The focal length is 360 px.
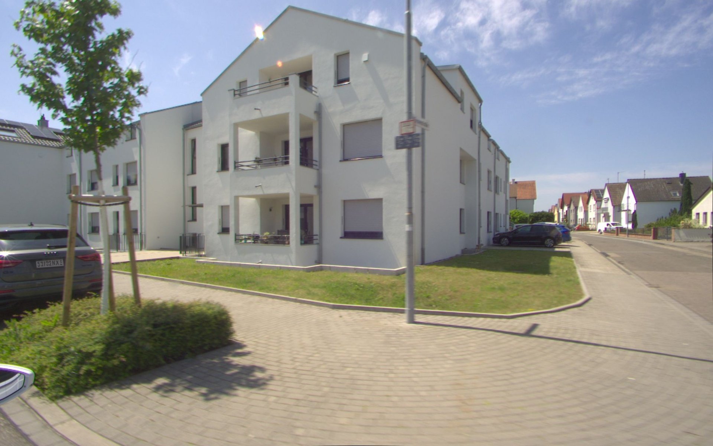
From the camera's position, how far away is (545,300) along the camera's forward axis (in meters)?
7.56

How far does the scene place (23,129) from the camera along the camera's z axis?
28.5 meters

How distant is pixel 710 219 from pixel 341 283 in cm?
4613

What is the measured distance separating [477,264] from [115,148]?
1134 centimetres

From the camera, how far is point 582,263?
14.4 m

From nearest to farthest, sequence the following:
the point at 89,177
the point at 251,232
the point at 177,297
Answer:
the point at 177,297, the point at 251,232, the point at 89,177

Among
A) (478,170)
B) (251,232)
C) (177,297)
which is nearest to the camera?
(177,297)

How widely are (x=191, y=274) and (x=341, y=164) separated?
6569mm

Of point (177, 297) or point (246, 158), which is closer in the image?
point (177, 297)

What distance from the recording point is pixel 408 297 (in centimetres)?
957

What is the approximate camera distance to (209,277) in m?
10.2

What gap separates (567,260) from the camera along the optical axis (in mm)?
14754

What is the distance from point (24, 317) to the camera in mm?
6327

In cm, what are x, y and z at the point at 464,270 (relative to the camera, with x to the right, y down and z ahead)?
(346, 124, 1178)

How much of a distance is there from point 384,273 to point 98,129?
27.4 feet

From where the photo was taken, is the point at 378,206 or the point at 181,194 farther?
the point at 181,194

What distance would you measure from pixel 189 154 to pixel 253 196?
10834 mm

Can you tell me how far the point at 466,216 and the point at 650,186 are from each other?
48859 mm

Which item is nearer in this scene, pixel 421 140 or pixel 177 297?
pixel 421 140

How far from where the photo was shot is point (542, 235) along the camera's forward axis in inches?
912

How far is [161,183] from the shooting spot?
21883 millimetres

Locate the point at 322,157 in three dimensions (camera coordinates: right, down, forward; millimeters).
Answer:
(-1364, -2795, 14621)

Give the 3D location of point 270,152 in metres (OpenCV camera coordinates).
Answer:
(-3.98, -3.42, 16.83)
